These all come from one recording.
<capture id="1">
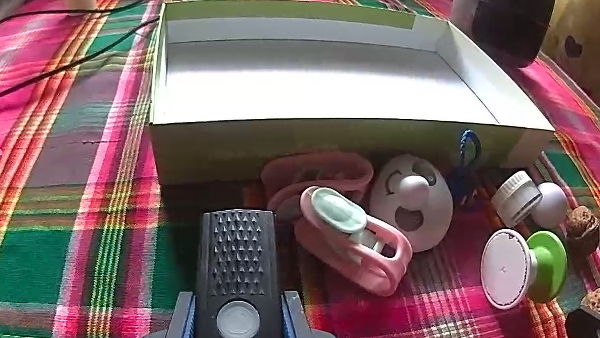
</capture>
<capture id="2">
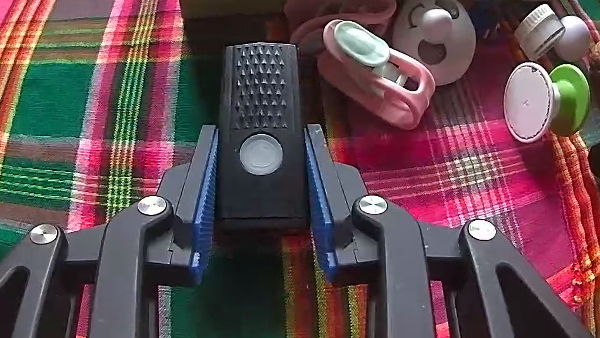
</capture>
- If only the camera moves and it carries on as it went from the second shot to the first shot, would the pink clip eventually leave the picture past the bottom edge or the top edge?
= the bottom edge
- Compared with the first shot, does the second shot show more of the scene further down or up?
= down
